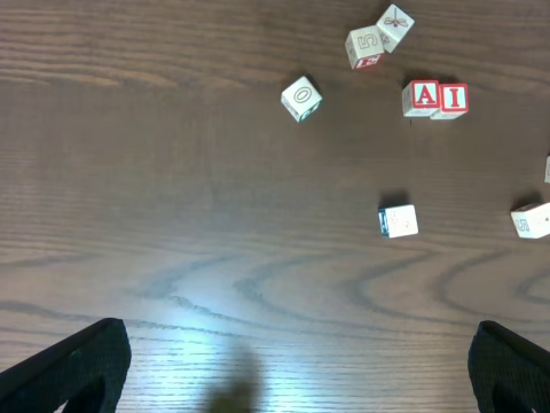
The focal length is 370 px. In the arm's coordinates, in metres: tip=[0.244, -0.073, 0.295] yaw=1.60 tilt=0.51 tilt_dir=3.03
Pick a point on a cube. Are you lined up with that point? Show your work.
Cube: at (366, 51)
Spot straight below the gripper: (272, 253)
Error right in the picture ≈ 0.093 m
Error up in the picture ≈ 0.209 m
Picture right, in the arm's axes = (cos(yaw), sin(yaw)) = (cos(1.60), sin(1.60)) = (-0.029, 1.000)
Picture up, in the arm's axes = (-sin(yaw), cos(yaw)) = (-1.000, -0.029)
Move = error right · picture right + error up · picture up = 0.093 · (-0.029, 1.000) + 0.209 · (-1.000, -0.029) = (-0.212, 0.087) m
New position = tip + move = (0.244, -0.073) + (-0.212, 0.087) = (0.032, 0.014) m
Length of the move = √((-0.212)² + 0.087²) = 0.229 m
Lined up (within 0.02 m)? 0.229 ≥ 0.02, so no
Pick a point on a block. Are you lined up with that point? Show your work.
Block: at (534, 218)
Spot straight below the gripper: (272, 253)
Error right in the picture ≈ 0.275 m
Error up in the picture ≈ 0.039 m
Picture right, in the arm's axes = (cos(yaw), sin(yaw)) = (cos(1.60), sin(1.60)) = (-0.029, 1.000)
Picture up, in the arm's axes = (-sin(yaw), cos(yaw)) = (-1.000, -0.029)
Move = error right · picture right + error up · picture up = 0.275 · (-0.029, 1.000) + 0.039 · (-1.000, -0.029) = (-0.047, 0.274) m
New position = tip + move = (0.244, -0.073) + (-0.047, 0.274) = (0.197, 0.201) m
Length of the move = √((-0.047)² + 0.274²) = 0.278 m
Lined up (within 0.02 m)? 0.278 ≥ 0.02, so no
